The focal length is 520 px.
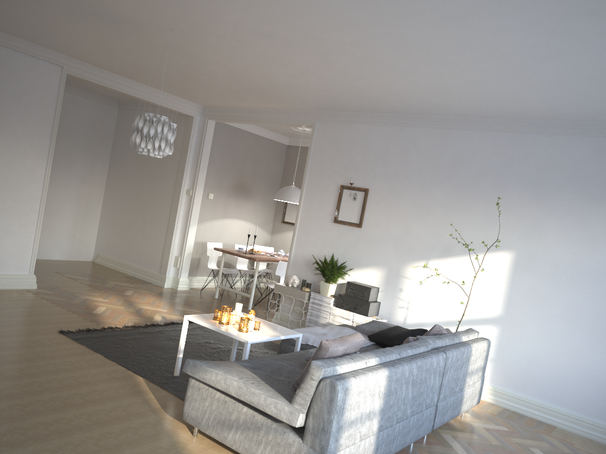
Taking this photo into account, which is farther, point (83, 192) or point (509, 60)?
point (83, 192)

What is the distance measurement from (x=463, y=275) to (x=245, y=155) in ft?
15.3

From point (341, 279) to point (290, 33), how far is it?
318 cm

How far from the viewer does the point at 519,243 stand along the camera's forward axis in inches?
202

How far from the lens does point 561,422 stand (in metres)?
4.76

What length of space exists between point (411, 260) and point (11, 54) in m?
4.91

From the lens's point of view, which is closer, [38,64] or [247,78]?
[247,78]

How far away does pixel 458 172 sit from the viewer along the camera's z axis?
554 cm

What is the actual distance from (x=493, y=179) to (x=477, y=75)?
1545 millimetres

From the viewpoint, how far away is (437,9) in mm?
3015

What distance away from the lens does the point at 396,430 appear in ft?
10.8

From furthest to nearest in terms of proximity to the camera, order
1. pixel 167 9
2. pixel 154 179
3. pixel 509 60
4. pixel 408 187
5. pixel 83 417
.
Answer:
pixel 154 179, pixel 408 187, pixel 167 9, pixel 509 60, pixel 83 417

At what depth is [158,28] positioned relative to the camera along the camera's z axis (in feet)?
14.3

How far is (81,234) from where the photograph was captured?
888 cm

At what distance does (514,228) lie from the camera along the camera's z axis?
16.9ft

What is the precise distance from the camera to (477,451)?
3855mm

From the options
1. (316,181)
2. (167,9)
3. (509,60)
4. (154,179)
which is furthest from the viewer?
(154,179)

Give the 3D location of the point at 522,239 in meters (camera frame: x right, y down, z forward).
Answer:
(2.14, 0.04, 5.11)

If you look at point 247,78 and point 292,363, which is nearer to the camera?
point 292,363

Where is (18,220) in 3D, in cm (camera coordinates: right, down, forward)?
(-330, -17, 607)

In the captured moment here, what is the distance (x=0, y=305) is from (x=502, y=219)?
5151mm

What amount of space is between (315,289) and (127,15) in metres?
3.69

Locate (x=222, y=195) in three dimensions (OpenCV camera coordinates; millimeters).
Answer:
(-1312, -644, 8587)
